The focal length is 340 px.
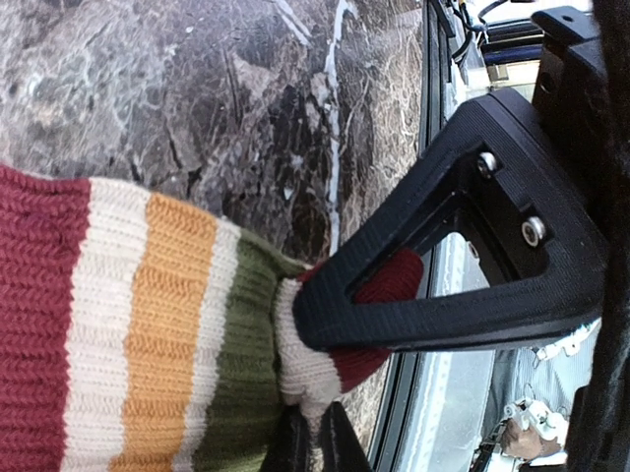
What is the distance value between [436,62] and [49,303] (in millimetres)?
317

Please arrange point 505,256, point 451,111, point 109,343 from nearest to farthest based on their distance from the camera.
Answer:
point 109,343, point 505,256, point 451,111

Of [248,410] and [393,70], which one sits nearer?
[248,410]

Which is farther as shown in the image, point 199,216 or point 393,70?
point 393,70

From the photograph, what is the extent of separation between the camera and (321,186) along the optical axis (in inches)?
4.58

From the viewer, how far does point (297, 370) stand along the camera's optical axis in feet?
0.257

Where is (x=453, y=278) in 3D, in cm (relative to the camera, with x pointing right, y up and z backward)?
(11.4, -3.2, -24.5)

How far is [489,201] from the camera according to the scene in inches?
3.23

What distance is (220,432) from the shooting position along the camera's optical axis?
63 millimetres

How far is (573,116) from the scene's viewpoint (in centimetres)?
5.9

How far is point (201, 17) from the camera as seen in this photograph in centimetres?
7.4

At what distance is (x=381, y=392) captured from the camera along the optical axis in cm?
15.5

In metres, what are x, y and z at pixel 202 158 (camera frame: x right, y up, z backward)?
(-0.025, 0.019, -0.077)

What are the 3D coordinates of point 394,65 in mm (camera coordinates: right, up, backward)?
(52, 102, -179)

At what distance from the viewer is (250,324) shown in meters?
0.072

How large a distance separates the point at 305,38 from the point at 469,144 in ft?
0.238

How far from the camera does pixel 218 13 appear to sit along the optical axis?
0.259 ft

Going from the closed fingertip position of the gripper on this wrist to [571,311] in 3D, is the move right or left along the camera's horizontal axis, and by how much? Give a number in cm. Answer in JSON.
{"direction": "right", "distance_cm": 5.1}

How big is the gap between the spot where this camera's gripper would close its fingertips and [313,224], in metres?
0.060

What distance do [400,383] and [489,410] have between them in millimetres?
807

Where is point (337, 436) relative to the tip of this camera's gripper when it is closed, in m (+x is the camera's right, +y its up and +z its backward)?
(0.005, 0.006, 0.021)

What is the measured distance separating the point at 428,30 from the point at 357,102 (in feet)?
0.655

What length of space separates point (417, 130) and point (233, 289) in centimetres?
17.8

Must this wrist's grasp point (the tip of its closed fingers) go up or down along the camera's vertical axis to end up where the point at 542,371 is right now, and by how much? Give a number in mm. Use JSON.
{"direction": "down", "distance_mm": 319}

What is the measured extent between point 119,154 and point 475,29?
0.489m

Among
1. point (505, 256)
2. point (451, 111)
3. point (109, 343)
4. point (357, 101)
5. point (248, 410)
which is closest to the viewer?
point (109, 343)

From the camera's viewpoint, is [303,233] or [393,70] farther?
[393,70]
